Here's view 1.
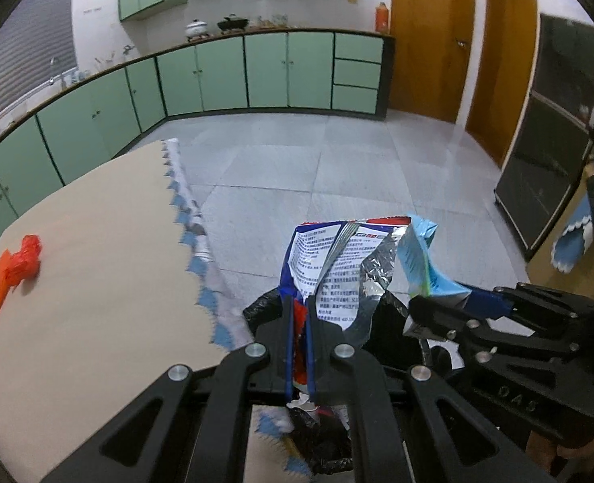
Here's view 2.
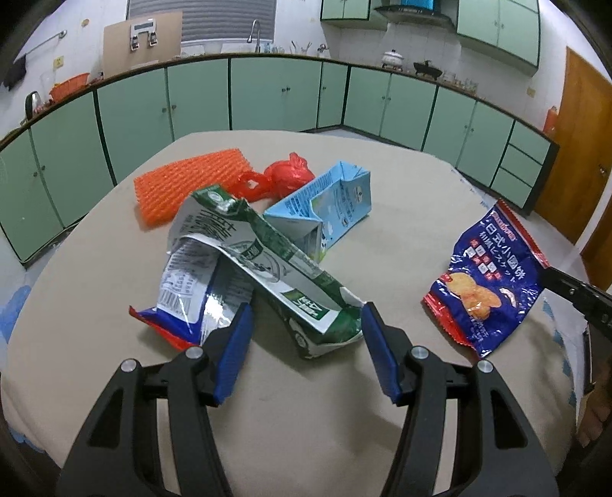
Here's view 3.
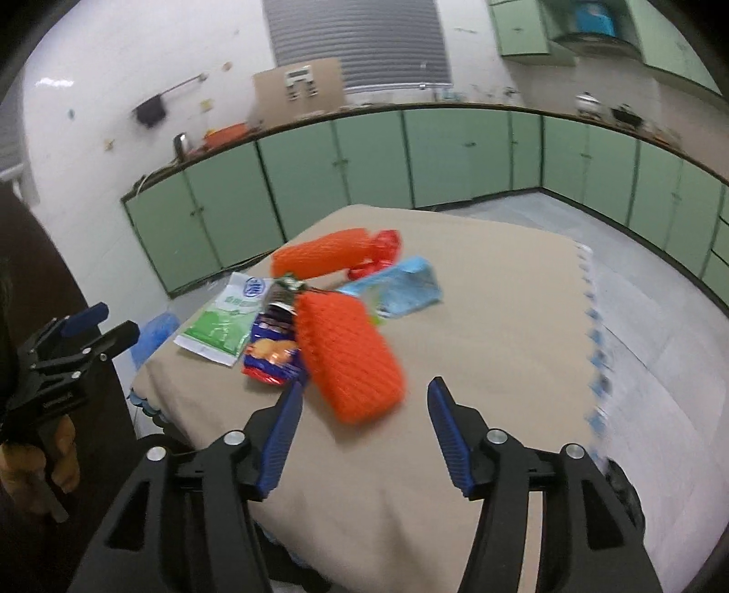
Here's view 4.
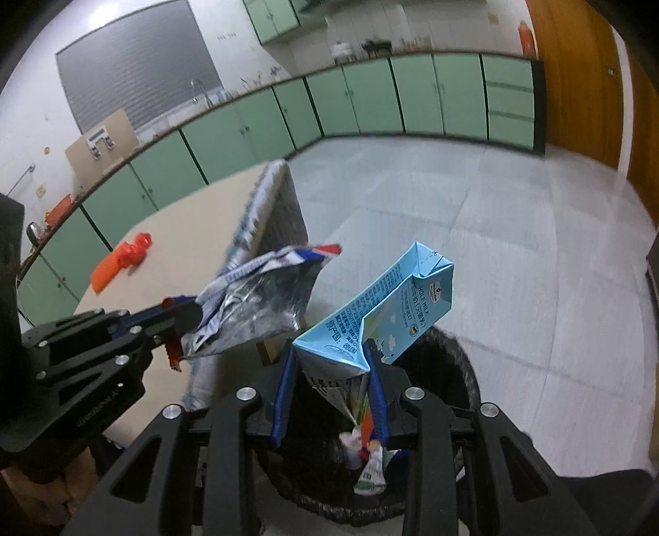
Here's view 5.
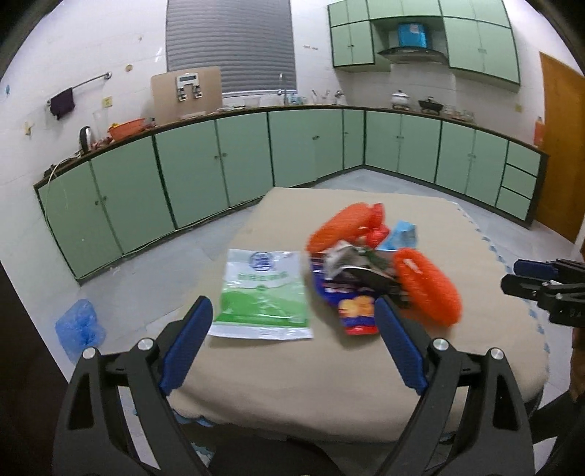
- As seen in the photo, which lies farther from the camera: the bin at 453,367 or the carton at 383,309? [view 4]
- the bin
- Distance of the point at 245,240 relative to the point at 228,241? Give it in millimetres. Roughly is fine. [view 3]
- about 114 millimeters
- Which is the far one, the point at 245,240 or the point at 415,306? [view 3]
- the point at 245,240
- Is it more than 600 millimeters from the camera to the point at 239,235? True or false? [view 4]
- false
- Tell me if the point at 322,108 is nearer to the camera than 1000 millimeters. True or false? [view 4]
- false
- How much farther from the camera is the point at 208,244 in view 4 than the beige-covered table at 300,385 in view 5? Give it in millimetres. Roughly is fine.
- 125 millimeters
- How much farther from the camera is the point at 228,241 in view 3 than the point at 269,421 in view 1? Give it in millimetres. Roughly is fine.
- 1413 millimeters
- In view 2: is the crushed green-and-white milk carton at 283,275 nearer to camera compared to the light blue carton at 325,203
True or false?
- true
